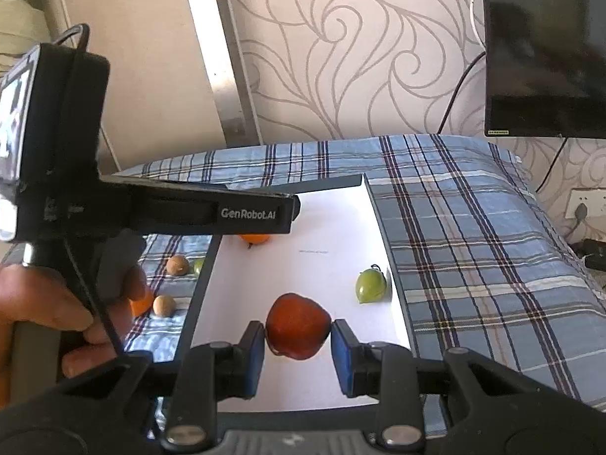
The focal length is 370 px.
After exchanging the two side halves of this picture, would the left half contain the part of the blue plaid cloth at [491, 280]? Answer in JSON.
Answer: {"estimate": "yes"}
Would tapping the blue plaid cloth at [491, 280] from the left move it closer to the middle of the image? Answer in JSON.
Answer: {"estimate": "no"}
